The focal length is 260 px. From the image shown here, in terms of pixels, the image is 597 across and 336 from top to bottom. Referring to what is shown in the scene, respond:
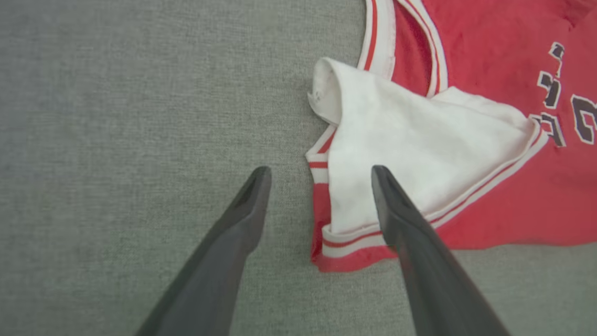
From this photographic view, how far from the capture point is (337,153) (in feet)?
0.45

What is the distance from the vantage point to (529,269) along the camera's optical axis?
0.17 metres

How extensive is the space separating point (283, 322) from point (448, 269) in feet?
0.33

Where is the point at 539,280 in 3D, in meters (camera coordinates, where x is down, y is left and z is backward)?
(0.080, -0.170, -0.169)

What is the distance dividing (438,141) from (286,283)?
115mm

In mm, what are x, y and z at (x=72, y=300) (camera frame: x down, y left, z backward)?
(60, 102, -117)

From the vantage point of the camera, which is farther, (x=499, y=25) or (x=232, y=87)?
(x=499, y=25)

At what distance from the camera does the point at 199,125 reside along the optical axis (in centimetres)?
13.6

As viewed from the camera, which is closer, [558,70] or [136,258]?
[136,258]

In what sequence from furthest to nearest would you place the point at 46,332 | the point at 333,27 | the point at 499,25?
the point at 499,25, the point at 333,27, the point at 46,332

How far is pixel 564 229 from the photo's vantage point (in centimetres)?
16.8

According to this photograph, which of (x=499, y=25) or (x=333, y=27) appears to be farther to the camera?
(x=499, y=25)

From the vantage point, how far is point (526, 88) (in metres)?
0.17

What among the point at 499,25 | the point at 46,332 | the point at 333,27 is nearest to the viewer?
the point at 46,332

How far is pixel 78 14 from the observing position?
0.440 feet

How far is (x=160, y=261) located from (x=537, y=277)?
241 millimetres

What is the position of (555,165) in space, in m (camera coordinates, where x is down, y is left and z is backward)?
(-0.002, -0.190, -0.173)

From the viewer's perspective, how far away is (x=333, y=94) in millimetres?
143

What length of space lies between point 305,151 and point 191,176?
61 millimetres

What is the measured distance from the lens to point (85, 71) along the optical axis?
130 mm

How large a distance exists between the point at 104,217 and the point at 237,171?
0.211ft

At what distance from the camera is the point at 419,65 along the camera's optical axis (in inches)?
6.42

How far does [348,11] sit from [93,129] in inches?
6.46
